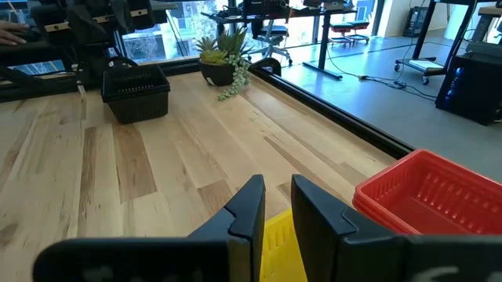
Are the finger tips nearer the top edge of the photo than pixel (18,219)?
Yes.

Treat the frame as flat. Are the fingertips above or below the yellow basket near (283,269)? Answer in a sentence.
The fingertips appear above the yellow basket near (283,269) in the frame.

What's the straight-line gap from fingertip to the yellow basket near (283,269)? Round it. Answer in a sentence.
The gap between the jaw tips and the yellow basket near (283,269) is about 6 inches.

